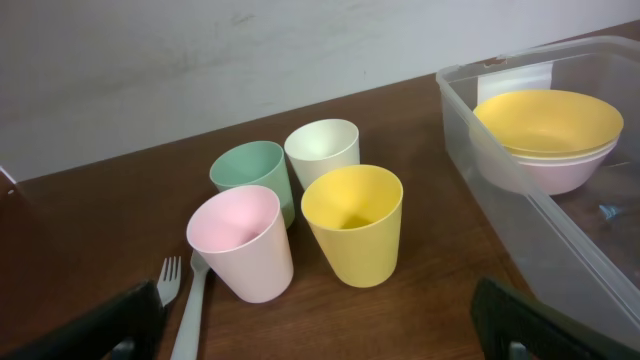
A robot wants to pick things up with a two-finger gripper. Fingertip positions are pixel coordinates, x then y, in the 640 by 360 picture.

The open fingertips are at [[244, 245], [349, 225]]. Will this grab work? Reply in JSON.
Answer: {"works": false, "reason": "blocked"}

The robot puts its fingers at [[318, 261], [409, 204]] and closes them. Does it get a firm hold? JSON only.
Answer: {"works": true}

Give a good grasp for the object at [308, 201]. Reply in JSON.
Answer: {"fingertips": [[303, 232], [411, 209]]}

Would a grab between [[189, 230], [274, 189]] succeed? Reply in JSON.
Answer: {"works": false, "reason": "slips"}

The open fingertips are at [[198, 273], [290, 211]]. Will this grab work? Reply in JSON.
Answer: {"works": true}

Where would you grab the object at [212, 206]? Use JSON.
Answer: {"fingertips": [[194, 265], [291, 212]]}

